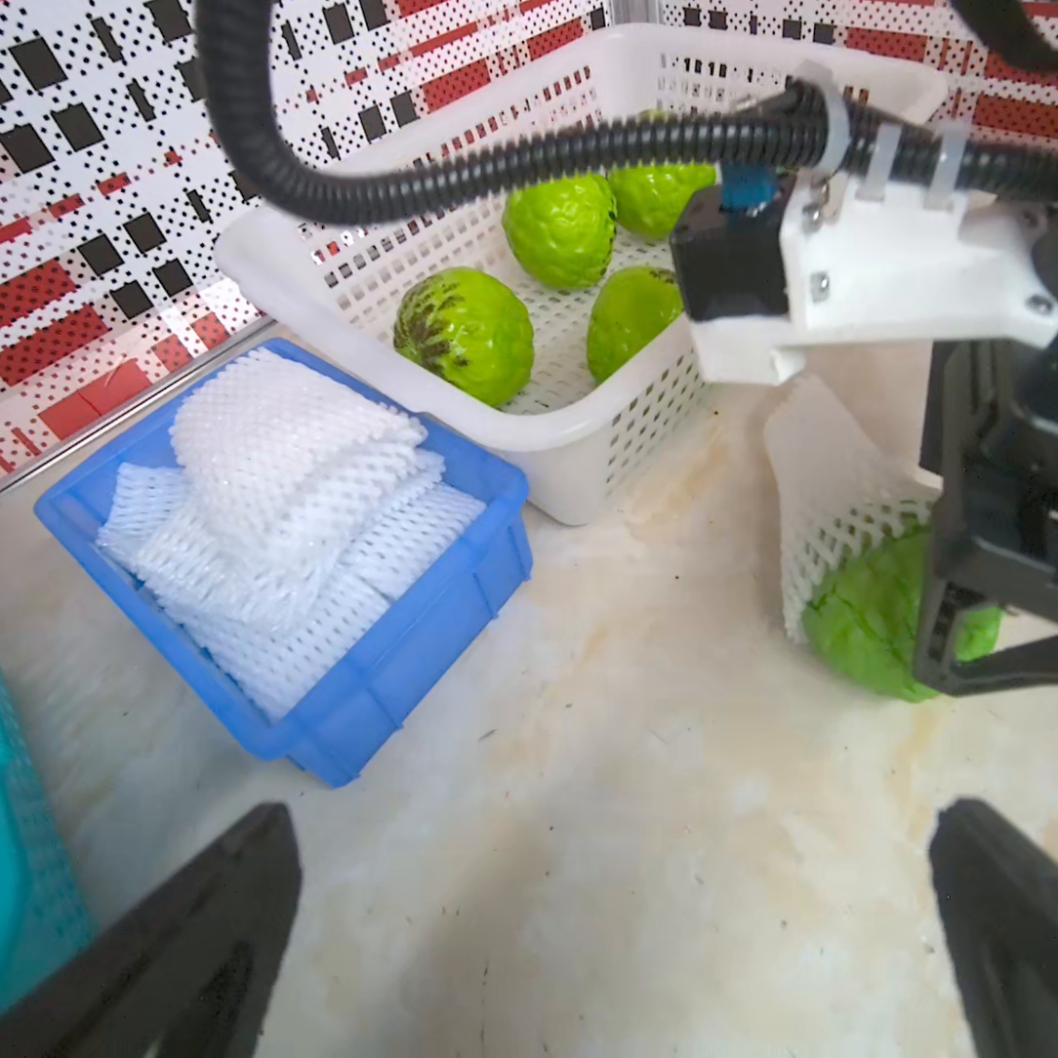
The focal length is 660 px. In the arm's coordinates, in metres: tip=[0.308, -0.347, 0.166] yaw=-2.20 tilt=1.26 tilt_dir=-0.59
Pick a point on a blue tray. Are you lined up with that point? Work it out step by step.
Blue tray: pixel (386, 673)
Spot straight below the gripper: (685, 1014)
Error right in the image ≈ -0.102 m
Error up in the image ≈ 0.091 m
Image right, in the arm's axes = (cos(yaw), sin(yaw)) = (cos(-2.20), sin(-2.20)) = (-0.589, -0.808)
Image up, in the arm's axes = (-sin(yaw), cos(yaw)) = (0.808, -0.589)
Move = error right * image right + error up * image up = -0.102 * (-0.589, -0.808) + 0.091 * (0.808, -0.589) = (0.134, 0.029) m
Goal = tip + move = (0.308, -0.347) + (0.134, 0.029) = (0.442, -0.318) m
Distance to move = sqrt(0.134^2 + 0.029^2) = 0.137 m
Lined up (within 0.02 m)? 0.137 >= 0.02, so no
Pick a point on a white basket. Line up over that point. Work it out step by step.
White basket: pixel (327, 279)
Spot straight below the gripper: (685, 1014)
Error right in the image ≈ -0.182 m
Error up in the image ≈ 0.316 m
Image right, in the arm's axes = (cos(yaw), sin(yaw)) = (cos(-2.20), sin(-2.20)) = (-0.589, -0.808)
Image up, in the arm's axes = (-sin(yaw), cos(yaw)) = (0.808, -0.589)
Move = error right * image right + error up * image up = -0.182 * (-0.589, -0.808) + 0.316 * (0.808, -0.589) = (0.363, -0.039) m
Goal = tip + move = (0.308, -0.347) + (0.363, -0.039) = (0.671, -0.386) m
Distance to move = sqrt(0.363^2 + (-0.039)^2) = 0.365 m
Lined up before the move (within 0.02 m)? 0.365 >= 0.02, so no
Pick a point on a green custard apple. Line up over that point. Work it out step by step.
Green custard apple: pixel (464, 328)
Spot straight below the gripper: (685, 1014)
Error right in the image ≈ -0.085 m
Error up in the image ≈ 0.244 m
Image right, in the arm's axes = (cos(yaw), sin(yaw)) = (cos(-2.20), sin(-2.20)) = (-0.589, -0.808)
Image up, in the arm's axes = (-sin(yaw), cos(yaw)) = (0.808, -0.589)
Move = error right * image right + error up * image up = -0.085 * (-0.589, -0.808) + 0.244 * (0.808, -0.589) = (0.247, -0.075) m
Goal = tip + move = (0.308, -0.347) + (0.247, -0.075) = (0.555, -0.422) m
Distance to move = sqrt(0.247^2 + (-0.075)^2) = 0.258 m
Lined up before the move (within 0.02 m)? 0.258 >= 0.02, so no
